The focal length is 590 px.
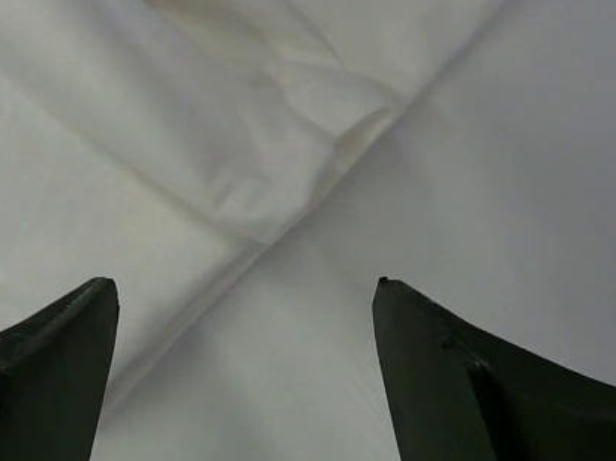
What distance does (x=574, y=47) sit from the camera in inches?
8.83

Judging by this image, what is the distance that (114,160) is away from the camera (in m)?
0.217

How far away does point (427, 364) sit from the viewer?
10.6 cm

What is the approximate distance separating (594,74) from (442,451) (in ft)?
0.581

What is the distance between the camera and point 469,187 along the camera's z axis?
0.752 feet

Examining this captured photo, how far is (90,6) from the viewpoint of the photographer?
7.65 inches

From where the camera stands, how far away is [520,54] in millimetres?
225

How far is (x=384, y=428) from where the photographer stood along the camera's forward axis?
0.236 m

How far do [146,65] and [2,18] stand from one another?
0.056 meters

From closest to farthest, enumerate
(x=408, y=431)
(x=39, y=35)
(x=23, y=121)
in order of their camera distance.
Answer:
(x=408, y=431) < (x=39, y=35) < (x=23, y=121)

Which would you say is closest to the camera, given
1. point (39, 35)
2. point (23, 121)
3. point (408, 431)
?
point (408, 431)

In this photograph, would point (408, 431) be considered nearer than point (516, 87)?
Yes

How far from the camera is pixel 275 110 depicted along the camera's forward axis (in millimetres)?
213

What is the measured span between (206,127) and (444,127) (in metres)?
0.090

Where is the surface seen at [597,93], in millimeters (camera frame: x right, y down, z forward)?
(105, -50, 226)

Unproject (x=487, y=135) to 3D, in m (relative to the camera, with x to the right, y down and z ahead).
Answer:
(0.067, -0.036, 0.228)

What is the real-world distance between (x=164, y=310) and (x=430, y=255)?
10.3cm

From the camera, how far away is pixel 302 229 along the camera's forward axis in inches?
9.03

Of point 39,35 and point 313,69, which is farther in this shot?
point 313,69

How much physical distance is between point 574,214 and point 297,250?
0.104 meters

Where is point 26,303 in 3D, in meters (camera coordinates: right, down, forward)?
(-0.108, 0.028, 0.217)

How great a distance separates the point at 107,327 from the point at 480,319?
14.9cm

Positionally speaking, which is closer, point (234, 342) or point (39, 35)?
point (39, 35)
